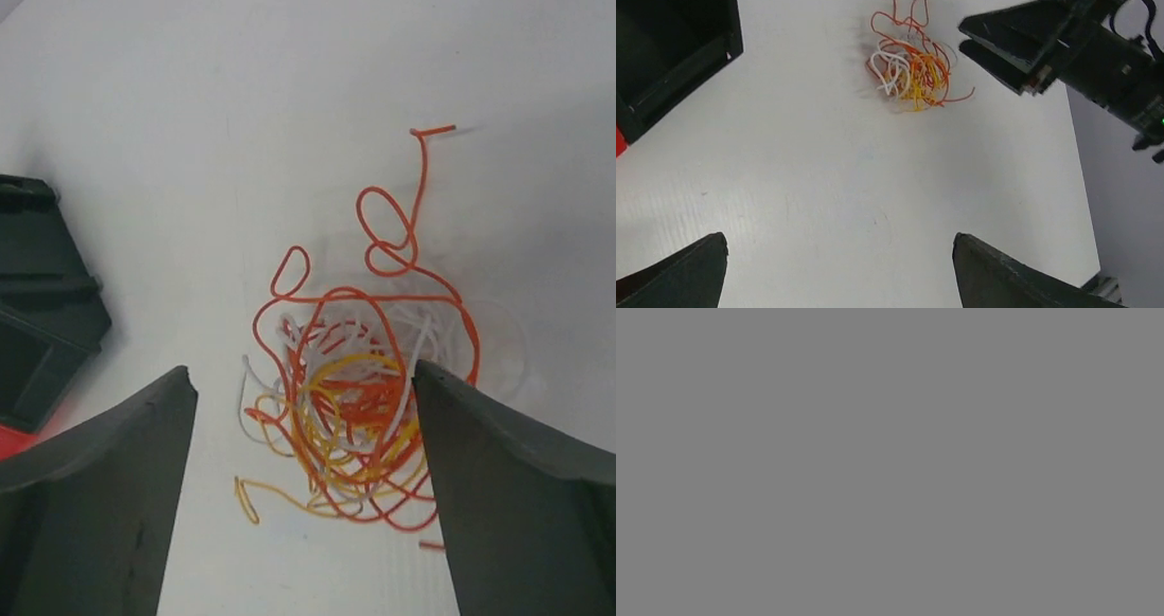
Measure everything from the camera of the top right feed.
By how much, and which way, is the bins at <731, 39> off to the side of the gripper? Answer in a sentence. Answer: Compared with the fingertips, the bins at <731, 39> sit off to the side by 8.4 cm to the left.
